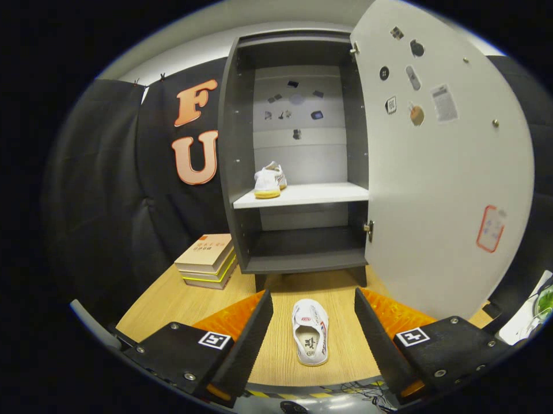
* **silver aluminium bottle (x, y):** Not visible.
* **cabinet (x, y):** (297, 155)
* **worktop pixel:** (179, 302)
* **camera-to-spot at pixel (287, 114) distance:** 62.7 cm.
* **can see the white shelf:** Yes.
